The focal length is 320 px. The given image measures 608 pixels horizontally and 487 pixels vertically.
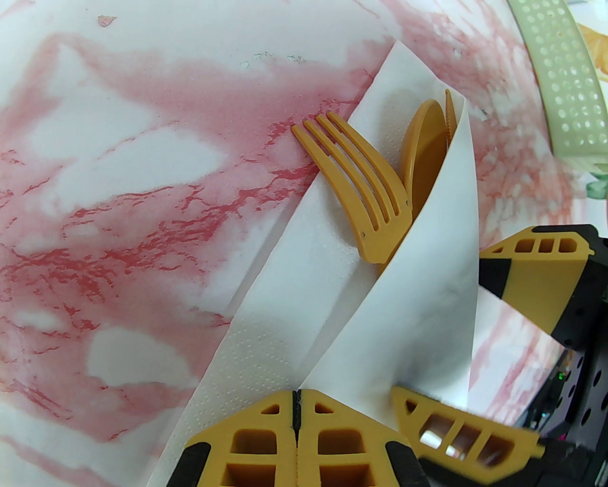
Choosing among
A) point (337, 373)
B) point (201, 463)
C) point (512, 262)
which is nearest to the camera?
point (201, 463)

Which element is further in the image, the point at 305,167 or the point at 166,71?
the point at 305,167

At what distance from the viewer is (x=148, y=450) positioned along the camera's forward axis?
72mm

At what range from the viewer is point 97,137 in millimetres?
64

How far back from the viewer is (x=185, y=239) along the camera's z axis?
0.254ft

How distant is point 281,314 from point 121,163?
2.37 inches

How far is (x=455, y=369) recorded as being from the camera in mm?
126

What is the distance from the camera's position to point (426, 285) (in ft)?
0.36

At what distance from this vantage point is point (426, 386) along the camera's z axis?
0.387ft

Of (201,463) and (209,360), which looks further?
(209,360)

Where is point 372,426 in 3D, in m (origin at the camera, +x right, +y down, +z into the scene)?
(0.019, 0.044, 0.067)

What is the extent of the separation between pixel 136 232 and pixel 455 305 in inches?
4.64

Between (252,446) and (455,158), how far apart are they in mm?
117

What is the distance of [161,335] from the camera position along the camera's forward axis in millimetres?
75

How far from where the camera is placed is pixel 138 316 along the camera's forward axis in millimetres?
72

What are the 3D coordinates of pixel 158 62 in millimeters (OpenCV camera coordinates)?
(-37, -49, 69)

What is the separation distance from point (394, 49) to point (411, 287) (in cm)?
9.7

